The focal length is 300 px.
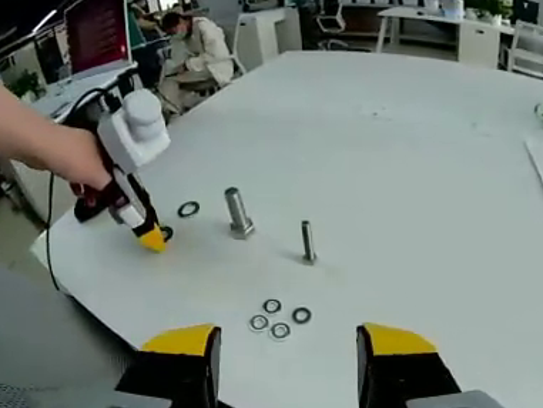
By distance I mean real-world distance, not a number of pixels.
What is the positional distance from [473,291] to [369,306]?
0.121 metres

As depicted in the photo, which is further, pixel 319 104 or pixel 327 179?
pixel 319 104

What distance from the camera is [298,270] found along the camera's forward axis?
0.336m

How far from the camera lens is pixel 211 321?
0.982 feet

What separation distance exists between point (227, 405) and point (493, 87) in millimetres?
984

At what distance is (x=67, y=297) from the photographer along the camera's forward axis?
1.150 ft

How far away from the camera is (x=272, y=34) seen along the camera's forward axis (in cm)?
351.1

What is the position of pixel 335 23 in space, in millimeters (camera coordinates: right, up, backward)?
(1020, 2878, -4104)

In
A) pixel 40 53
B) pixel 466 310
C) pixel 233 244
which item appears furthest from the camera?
pixel 40 53

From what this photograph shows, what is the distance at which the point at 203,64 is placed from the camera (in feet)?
7.242

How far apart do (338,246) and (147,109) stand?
0.877 ft

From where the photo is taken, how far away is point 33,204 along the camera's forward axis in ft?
5.205

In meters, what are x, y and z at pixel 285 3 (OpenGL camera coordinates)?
(0.199, 2.934, -3.700)

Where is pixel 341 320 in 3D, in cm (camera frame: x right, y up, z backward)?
(6.9, -11.6, -27.8)

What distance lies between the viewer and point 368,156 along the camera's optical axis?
0.484m

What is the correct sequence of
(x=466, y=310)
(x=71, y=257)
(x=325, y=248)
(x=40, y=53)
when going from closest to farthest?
(x=466, y=310)
(x=325, y=248)
(x=71, y=257)
(x=40, y=53)

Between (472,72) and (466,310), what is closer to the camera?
(466,310)

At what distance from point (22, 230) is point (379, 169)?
2.568 metres

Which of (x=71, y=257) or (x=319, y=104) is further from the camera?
(x=319, y=104)

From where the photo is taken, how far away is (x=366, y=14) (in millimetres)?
4425

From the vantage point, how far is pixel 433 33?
13.036 ft

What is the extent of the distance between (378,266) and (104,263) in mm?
374

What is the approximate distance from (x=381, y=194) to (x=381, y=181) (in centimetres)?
3.1
